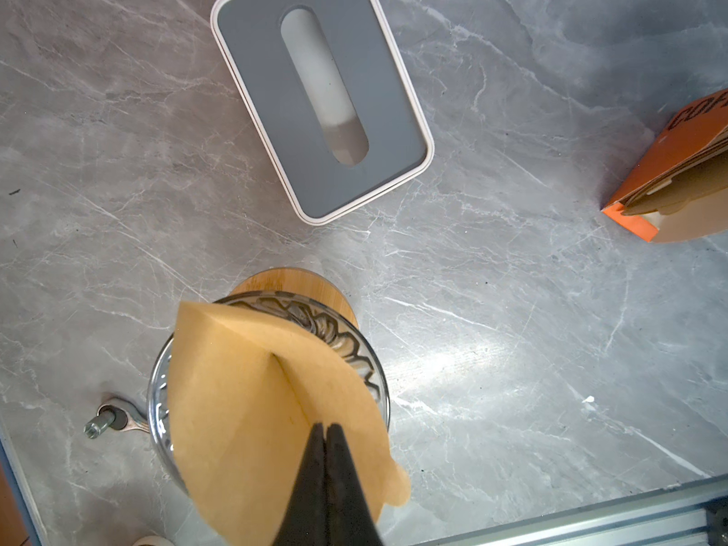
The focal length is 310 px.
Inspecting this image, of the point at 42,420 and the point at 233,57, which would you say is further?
the point at 42,420

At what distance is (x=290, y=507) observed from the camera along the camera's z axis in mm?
63

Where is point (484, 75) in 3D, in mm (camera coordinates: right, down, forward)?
(114, -180, 311)

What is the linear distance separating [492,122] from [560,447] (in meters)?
0.343

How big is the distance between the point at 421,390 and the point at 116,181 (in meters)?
0.376

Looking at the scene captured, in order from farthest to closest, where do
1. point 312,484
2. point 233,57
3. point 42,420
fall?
point 42,420 > point 233,57 > point 312,484

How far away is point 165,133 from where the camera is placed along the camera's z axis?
277mm

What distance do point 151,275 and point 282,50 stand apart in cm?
23.6

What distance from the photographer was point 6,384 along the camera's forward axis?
0.287m

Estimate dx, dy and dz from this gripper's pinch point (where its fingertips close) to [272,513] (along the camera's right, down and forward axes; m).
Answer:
(-0.023, 0.037, 0.021)

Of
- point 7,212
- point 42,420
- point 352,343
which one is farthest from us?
point 42,420

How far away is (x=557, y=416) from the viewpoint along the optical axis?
1.224 ft

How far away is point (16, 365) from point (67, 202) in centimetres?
17.7

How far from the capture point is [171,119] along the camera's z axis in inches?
10.87

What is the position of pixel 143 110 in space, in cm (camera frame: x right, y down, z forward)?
(-21.6, -14.8, 27.1)

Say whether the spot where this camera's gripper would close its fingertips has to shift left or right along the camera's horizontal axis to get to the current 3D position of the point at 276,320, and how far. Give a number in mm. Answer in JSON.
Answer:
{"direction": "left", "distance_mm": 21}

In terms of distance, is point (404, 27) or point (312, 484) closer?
point (312, 484)

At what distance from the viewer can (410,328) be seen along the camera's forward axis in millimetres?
337

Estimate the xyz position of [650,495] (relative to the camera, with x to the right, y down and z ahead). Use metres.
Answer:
(0.327, 0.240, 0.403)

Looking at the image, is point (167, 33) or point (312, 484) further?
point (167, 33)

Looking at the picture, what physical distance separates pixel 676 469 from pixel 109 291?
2.151 ft

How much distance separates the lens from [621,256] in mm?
355

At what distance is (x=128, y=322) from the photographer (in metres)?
0.296

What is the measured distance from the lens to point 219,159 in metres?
0.287

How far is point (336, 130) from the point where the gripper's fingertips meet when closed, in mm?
217

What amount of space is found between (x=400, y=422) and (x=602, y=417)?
22.6cm

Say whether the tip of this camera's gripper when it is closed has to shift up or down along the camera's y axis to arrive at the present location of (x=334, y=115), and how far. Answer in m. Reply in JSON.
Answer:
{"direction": "up", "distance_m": 0.167}
